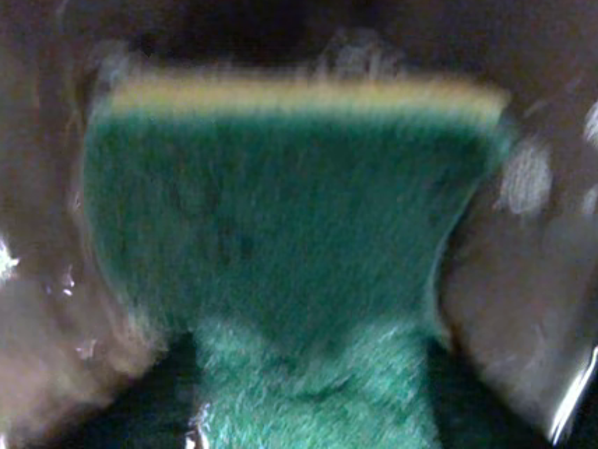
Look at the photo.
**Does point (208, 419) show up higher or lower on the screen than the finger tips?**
Point (208, 419) is lower in the photo.

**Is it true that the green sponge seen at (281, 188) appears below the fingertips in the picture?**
No.

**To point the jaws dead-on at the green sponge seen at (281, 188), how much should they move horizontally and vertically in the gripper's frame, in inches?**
0.2 in left and 1.4 in up in the gripper's frame.

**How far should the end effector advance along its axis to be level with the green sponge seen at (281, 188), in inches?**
About 0.4 in, forward only.

